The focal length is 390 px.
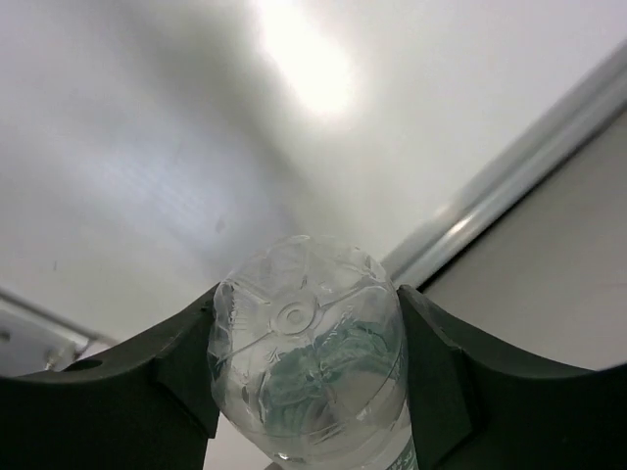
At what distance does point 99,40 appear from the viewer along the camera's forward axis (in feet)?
0.569

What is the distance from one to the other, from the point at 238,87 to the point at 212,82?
1.3 centimetres

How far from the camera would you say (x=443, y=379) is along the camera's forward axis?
9.2 cm

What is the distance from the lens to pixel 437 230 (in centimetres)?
26.9

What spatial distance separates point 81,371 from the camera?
70mm

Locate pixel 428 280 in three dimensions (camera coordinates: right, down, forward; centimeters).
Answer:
(8.7, 3.3, 30.9)

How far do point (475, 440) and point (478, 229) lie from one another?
0.236 m

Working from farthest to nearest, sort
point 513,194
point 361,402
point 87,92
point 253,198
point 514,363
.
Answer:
point 513,194, point 253,198, point 87,92, point 361,402, point 514,363

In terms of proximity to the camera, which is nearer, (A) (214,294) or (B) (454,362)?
(B) (454,362)

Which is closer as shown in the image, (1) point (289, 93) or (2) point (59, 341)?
(1) point (289, 93)

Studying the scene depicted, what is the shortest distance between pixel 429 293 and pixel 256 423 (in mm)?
229

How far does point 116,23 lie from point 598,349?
32.5 cm

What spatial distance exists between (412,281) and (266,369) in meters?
0.201

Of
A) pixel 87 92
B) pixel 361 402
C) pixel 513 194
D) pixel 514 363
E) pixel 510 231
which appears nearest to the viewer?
pixel 514 363

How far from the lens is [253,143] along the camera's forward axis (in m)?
0.211

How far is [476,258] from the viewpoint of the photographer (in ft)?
1.023

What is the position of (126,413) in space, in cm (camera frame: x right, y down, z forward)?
(-3.3, 3.0, 6.5)

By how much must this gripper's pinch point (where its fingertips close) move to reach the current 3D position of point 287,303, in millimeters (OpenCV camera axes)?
(-8, -1, -22)

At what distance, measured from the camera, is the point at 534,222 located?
300 mm

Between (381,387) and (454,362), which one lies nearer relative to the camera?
(454,362)

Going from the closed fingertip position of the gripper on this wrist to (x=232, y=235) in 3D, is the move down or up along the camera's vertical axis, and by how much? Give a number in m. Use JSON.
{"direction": "up", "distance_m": 0.024}

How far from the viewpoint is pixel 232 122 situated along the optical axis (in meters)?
0.203

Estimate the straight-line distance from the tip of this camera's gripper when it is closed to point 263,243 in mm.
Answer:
101

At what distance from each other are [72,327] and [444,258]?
26.0 centimetres

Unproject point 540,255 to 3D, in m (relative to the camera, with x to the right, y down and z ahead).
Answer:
(0.174, 0.012, 0.303)

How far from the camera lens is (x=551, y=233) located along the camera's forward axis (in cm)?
30.2

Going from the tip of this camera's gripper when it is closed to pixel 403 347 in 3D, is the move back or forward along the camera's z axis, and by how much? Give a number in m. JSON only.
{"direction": "back", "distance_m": 0.022}
